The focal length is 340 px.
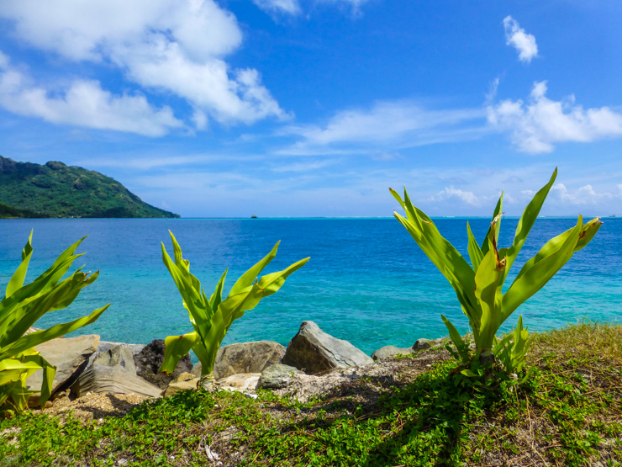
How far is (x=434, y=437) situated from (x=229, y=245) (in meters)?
42.3

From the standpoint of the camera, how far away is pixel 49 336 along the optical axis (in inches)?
119

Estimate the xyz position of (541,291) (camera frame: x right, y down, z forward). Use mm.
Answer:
(10266, 2581, 14992)

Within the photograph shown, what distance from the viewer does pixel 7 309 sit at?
3061 millimetres

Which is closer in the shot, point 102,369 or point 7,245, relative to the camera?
point 102,369

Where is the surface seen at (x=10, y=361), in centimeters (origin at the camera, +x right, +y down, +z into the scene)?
(-255, 108, 286)

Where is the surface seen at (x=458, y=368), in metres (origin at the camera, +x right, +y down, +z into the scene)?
(1.20, 1.09, 2.74)

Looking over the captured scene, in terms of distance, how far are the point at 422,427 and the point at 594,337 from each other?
2.32 metres

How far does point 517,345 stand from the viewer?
247 cm

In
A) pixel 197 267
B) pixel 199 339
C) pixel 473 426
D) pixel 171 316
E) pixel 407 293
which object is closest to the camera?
pixel 473 426

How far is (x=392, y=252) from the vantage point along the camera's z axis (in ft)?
111

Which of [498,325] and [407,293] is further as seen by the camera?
[407,293]

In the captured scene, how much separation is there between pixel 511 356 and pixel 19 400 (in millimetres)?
4341

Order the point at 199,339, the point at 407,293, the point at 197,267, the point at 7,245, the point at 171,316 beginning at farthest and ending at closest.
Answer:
the point at 7,245
the point at 197,267
the point at 407,293
the point at 171,316
the point at 199,339

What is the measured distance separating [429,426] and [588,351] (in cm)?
185

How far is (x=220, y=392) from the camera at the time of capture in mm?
3189

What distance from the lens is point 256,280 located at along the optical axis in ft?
10.7

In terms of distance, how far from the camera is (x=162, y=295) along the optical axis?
14625mm

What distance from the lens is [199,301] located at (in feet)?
10.8

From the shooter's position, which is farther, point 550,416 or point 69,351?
point 69,351

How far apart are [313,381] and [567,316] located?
10.9 m

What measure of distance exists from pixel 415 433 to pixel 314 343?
3.46 meters

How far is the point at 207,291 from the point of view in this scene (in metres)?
15.7
